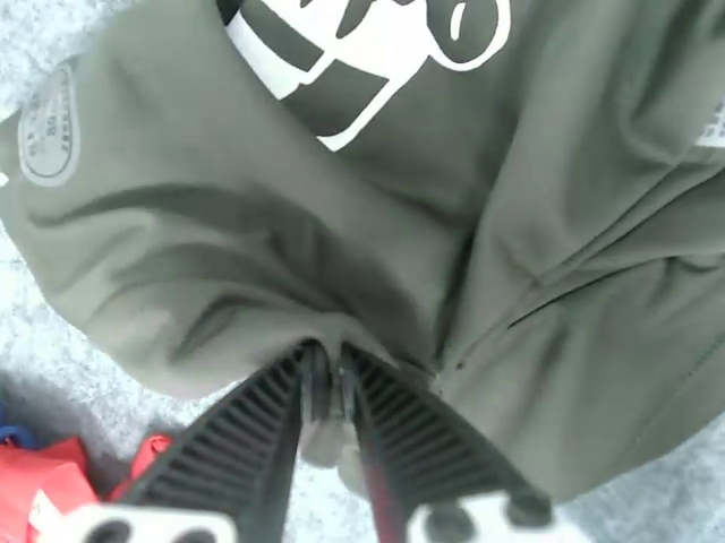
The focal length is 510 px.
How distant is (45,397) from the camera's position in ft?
0.609

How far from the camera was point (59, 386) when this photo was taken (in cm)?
18.4

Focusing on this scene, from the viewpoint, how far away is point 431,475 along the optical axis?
9.3 centimetres

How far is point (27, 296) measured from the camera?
170 mm

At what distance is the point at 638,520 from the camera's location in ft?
0.578

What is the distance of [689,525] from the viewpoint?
0.177 meters

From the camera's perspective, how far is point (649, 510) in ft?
0.576

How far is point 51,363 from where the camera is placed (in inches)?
7.10
